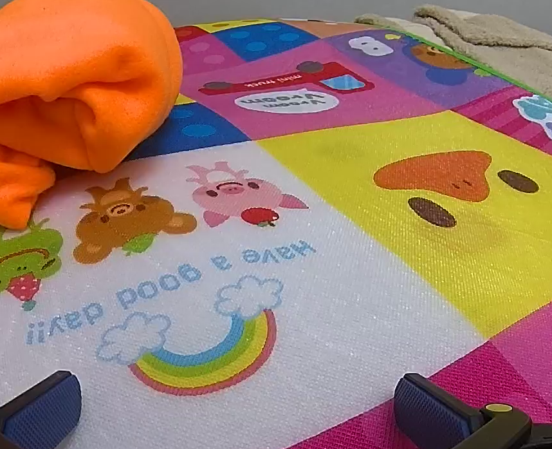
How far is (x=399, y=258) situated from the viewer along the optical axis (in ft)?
0.65

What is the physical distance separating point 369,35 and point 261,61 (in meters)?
0.14

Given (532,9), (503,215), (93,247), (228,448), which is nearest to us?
(228,448)

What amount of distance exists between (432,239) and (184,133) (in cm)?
16.7

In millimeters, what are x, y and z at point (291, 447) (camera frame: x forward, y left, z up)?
(125, -5, -63)

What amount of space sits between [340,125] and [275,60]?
0.554ft

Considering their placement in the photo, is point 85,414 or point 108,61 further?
point 108,61

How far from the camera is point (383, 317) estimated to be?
6.64 inches

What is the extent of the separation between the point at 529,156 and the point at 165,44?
9.61 inches

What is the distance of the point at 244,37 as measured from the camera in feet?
1.67

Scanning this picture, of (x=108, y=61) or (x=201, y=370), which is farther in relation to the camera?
(x=108, y=61)

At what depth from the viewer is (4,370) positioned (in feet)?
0.46

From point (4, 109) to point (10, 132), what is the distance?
0.040 feet

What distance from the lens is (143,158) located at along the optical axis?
0.860 feet

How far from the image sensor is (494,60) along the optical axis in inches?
18.20

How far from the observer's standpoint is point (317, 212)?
22.6 cm

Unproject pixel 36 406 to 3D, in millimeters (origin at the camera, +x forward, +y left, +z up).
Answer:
(95, 56, -42)

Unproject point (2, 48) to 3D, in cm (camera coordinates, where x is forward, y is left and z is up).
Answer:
(18.8, 12.6, 8.7)

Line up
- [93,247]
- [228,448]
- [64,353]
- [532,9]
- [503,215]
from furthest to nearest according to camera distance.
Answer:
1. [532,9]
2. [503,215]
3. [93,247]
4. [64,353]
5. [228,448]

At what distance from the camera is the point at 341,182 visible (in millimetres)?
254

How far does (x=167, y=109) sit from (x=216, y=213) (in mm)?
63

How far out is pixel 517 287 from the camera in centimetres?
18.7

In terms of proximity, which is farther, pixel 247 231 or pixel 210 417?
pixel 247 231
